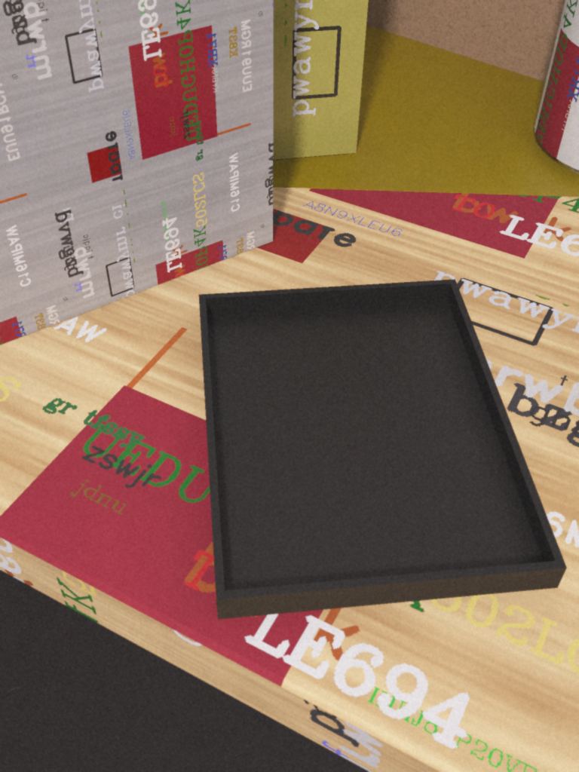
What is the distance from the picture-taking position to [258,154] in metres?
0.356

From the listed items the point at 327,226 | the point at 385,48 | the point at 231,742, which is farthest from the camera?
the point at 231,742

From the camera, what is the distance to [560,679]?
0.249m

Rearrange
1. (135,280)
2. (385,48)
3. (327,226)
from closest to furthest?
(135,280), (327,226), (385,48)

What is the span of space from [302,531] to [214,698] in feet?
2.550

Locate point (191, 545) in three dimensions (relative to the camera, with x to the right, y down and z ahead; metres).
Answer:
(-0.032, 0.052, 0.279)

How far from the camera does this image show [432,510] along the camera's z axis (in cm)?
28.7

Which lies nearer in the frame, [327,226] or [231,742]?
[327,226]

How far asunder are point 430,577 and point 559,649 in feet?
0.143

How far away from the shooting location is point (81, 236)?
1.089 ft

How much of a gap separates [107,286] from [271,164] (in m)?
0.087

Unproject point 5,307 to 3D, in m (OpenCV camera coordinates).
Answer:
(-0.111, -0.031, 0.333)

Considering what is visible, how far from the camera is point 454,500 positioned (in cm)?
28.9

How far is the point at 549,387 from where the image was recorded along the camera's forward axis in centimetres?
33.2

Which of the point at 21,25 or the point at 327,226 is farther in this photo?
the point at 327,226

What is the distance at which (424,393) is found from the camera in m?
0.324

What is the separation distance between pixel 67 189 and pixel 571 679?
238 mm

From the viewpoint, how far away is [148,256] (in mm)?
357

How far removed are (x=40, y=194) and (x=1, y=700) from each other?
0.832 m

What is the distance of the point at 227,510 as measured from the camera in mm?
285

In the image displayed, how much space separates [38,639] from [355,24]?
2.828 ft

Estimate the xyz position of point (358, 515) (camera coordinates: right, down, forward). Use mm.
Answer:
(23, 43, 285)

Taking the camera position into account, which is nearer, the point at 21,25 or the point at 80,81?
the point at 21,25
